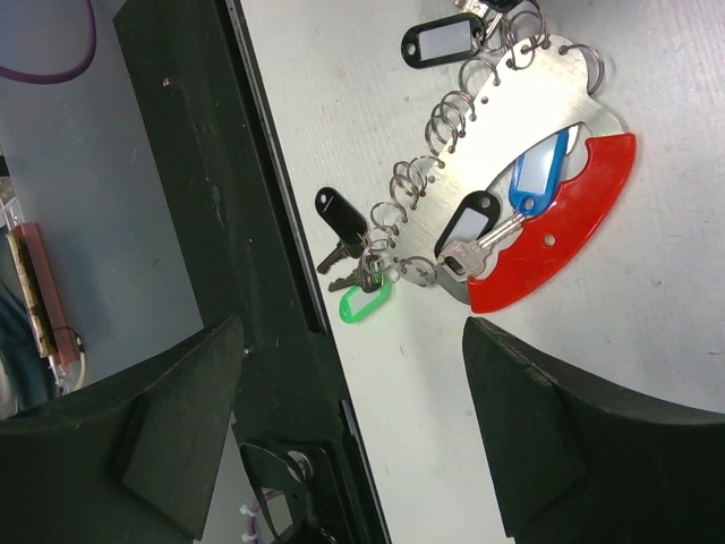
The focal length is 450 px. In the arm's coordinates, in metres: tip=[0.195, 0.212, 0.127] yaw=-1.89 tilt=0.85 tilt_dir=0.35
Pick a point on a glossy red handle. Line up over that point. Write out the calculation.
Glossy red handle: pixel (585, 198)
Going straight down, the gripper lands at: (484, 261)
Error right in the picture ~ 0.048 m
Error up in the picture ~ 0.038 m
Picture right, in the arm's axes = (cos(yaw), sin(yaw)) = (cos(-1.89), sin(-1.89)) = (-0.314, -0.949)
Picture up, in the arm's axes = (-sin(yaw), cos(yaw)) = (0.949, -0.314)
Move = error right * picture right + error up * picture up = 0.048 * (-0.314, -0.949) + 0.038 * (0.949, -0.314) = (0.021, -0.057) m
New position = tip + move = (0.195, 0.212) + (0.021, -0.057) = (0.216, 0.155) m
Length of the move = sqrt(0.021**2 + (-0.057)**2) = 0.061 m
Lined up already (within 0.02 m)? 0.061 >= 0.02, so no
